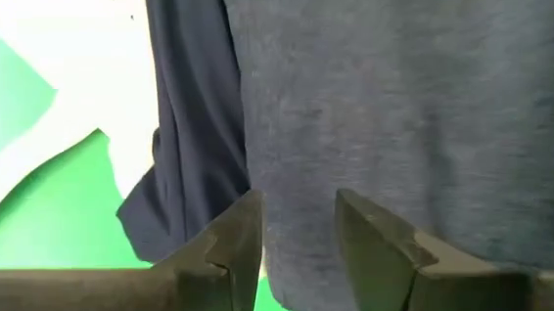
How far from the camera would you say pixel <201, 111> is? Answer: 148 millimetres.
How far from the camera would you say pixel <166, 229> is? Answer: 156 millimetres.
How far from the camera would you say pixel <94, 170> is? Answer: 237 millimetres.
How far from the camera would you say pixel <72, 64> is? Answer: 228 millimetres.
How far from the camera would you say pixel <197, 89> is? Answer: 148 millimetres.
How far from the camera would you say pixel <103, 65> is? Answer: 230 millimetres.
